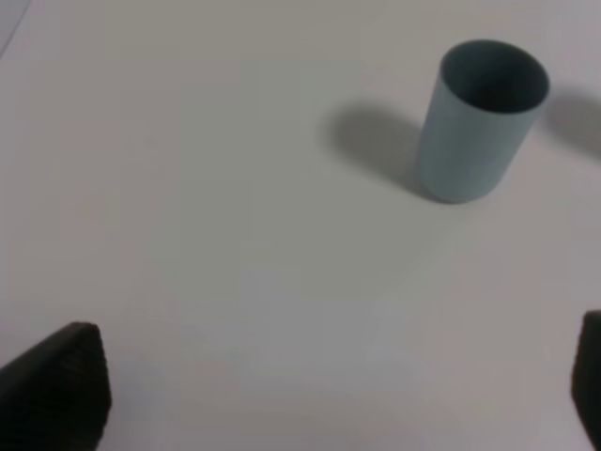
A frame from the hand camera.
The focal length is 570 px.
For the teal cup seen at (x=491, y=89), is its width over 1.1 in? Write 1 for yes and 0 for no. 1
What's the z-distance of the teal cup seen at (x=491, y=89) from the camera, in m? 0.361 m
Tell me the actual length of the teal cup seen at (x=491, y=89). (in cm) 10.1 cm
